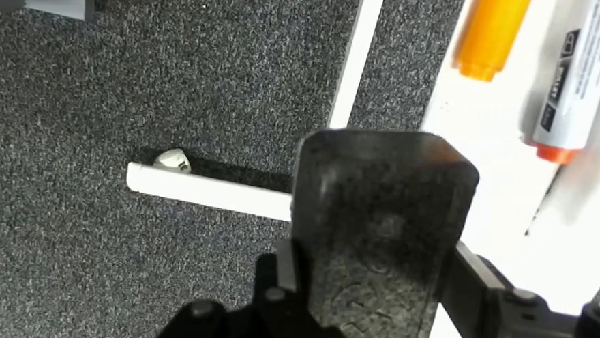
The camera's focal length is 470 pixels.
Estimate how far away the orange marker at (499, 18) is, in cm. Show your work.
Physical size ≈ 1.9 cm
Edge pixels: (471, 7), (520, 27)
Size in pixels = √((520 − 471)² + (27 − 7)²) = 53 px
Distance from the camera = focal length × physical size ÷ size in pixels = 470 × 1.9 ÷ 53 = 16.8 cm
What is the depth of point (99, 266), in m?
1.161
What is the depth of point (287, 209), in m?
0.974
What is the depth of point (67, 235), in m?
1.121
